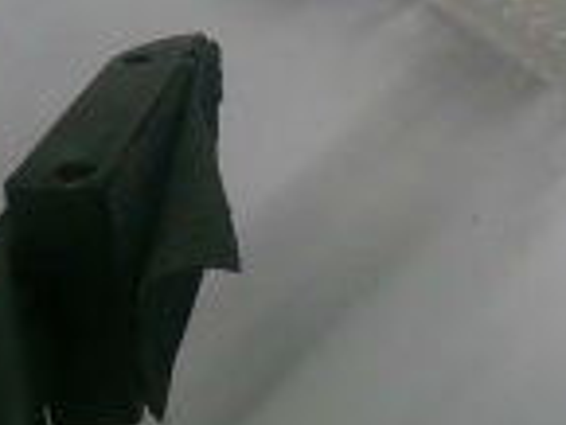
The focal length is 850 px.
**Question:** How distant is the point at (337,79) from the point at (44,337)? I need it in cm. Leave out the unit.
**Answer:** 9.0

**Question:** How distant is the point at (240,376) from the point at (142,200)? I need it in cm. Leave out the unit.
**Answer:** 7.3

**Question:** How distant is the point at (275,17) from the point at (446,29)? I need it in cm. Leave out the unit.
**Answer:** 3.3

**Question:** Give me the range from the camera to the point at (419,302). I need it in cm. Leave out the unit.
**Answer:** 15.5

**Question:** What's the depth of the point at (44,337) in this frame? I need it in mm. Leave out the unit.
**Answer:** 83

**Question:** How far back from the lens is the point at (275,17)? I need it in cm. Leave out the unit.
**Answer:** 16.0

